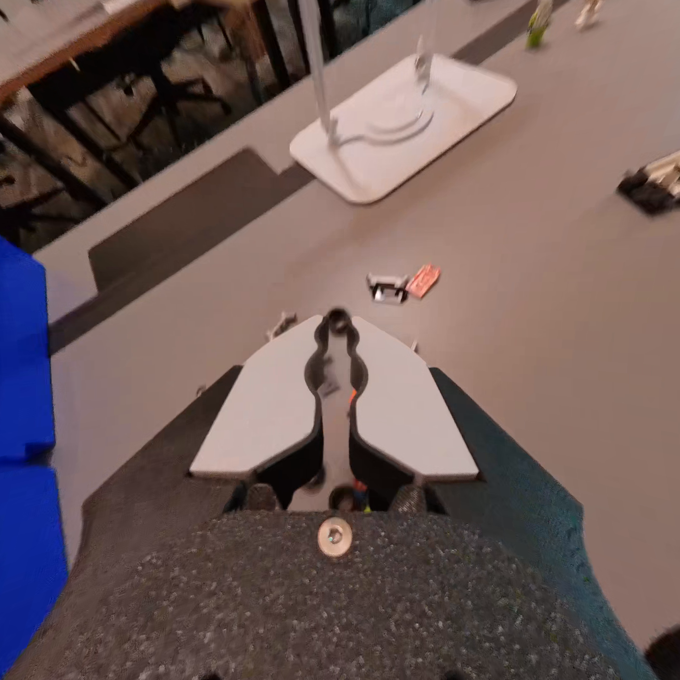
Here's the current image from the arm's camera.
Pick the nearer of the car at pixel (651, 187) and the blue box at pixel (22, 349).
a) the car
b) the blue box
a) the car
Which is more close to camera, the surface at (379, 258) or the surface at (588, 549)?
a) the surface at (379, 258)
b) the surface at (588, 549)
b) the surface at (588, 549)
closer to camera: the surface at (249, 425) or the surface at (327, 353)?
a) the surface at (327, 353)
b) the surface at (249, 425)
b) the surface at (249, 425)
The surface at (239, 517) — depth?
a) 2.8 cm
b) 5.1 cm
b) 5.1 cm
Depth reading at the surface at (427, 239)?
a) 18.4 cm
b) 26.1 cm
b) 26.1 cm
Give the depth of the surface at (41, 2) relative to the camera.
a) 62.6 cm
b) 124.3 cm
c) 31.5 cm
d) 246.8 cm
b) 124.3 cm
